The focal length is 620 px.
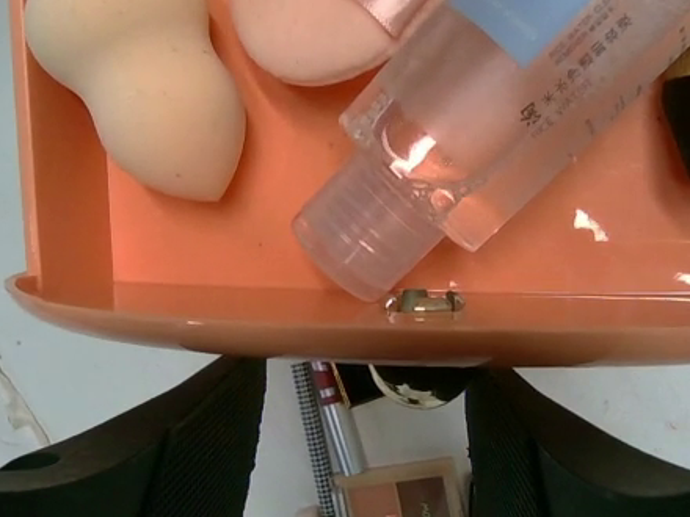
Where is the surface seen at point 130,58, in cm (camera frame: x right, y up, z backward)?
(-4.4, 4.1, -13.1)

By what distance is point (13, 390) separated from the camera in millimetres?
386

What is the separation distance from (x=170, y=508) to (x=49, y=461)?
0.056 ft

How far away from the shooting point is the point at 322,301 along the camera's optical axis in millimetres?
137

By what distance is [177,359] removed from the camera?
358 mm

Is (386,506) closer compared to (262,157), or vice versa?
(262,157)

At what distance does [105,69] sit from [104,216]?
4.2 cm

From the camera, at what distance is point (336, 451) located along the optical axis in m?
0.325

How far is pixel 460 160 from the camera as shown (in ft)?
0.372

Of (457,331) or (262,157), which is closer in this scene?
(457,331)

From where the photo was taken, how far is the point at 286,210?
0.152 meters

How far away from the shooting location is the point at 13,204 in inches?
15.30

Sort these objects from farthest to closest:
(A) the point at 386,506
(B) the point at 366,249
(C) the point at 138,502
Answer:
(A) the point at 386,506, (B) the point at 366,249, (C) the point at 138,502

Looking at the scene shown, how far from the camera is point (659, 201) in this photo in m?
0.135

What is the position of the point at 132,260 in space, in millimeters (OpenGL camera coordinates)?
(-55, -1, -163)

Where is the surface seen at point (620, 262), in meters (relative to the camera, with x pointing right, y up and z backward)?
(0.064, -0.001, -0.139)

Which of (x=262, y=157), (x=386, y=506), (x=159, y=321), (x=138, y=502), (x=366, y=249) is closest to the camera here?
(x=138, y=502)

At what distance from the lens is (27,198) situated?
14.5 centimetres

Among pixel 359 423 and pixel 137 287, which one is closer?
pixel 137 287

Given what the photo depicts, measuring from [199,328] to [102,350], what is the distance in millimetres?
303

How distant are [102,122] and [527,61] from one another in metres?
0.089

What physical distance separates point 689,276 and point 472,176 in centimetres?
6.2
